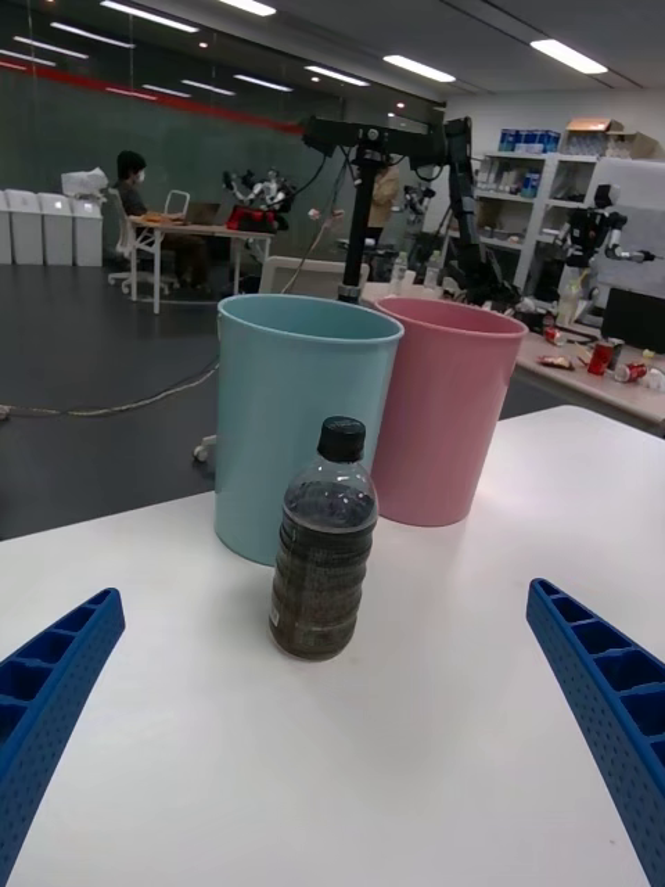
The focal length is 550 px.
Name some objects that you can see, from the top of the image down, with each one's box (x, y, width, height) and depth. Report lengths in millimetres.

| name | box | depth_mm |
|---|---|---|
| white chair | [108, 188, 71, 106] | 4637 |
| white trash bin | [6, 190, 37, 75] | 5151 |
| white shelf | [477, 190, 58, 14] | 7243 |
| white trash bin | [37, 193, 36, 73] | 5356 |
| white trash bin | [69, 198, 34, 69] | 5538 |
| laptop | [186, 201, 34, 25] | 4650 |
| plastic bottle | [389, 252, 18, 43] | 2654 |
| white chair | [259, 256, 111, 43] | 2007 |
| laptop | [601, 288, 64, 65] | 2238 |
| light blue bin | [215, 295, 188, 270] | 420 |
| pink bin | [373, 298, 153, 229] | 521 |
| red can | [587, 341, 27, 35] | 1700 |
| red can | [615, 362, 32, 21] | 1697 |
| plastic bottle | [270, 417, 108, 243] | 362 |

